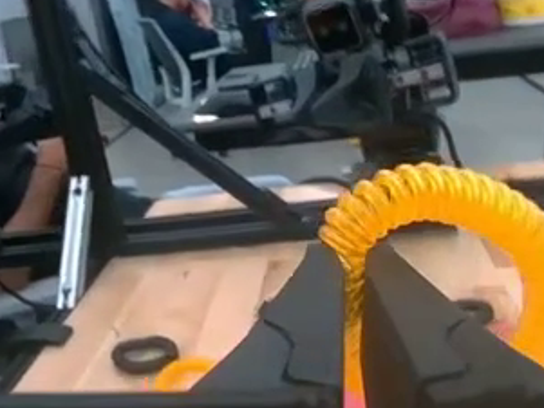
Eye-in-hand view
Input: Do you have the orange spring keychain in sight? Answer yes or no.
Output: yes
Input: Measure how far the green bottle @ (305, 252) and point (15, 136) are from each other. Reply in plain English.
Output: I can't tell, because I don't see any green bottle.
